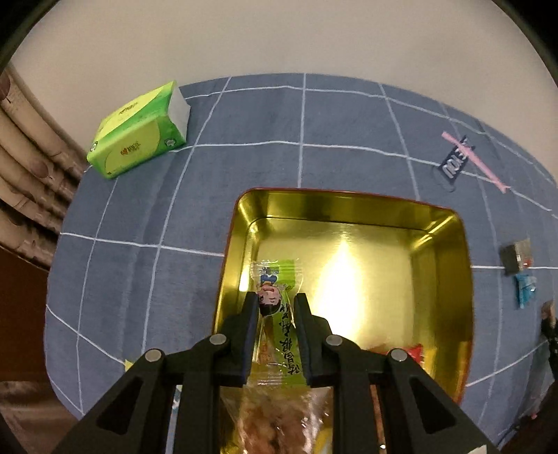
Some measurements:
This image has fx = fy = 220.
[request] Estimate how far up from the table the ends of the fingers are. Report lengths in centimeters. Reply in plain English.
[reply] The tool tip's height over the table is 3.5 centimeters.
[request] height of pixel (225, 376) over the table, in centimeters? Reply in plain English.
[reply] Relative to the table, the height of pixel (225, 376) is 9.5 centimeters.
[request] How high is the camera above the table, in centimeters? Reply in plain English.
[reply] The lens's height over the table is 16.9 centimeters.
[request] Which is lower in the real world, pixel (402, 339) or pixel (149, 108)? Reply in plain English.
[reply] The one that's lower is pixel (402, 339).
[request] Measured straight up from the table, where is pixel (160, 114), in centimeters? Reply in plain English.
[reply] Pixel (160, 114) is 5.6 centimeters above the table.
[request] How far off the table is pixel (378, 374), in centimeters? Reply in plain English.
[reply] Relative to the table, the height of pixel (378, 374) is 9.4 centimeters.
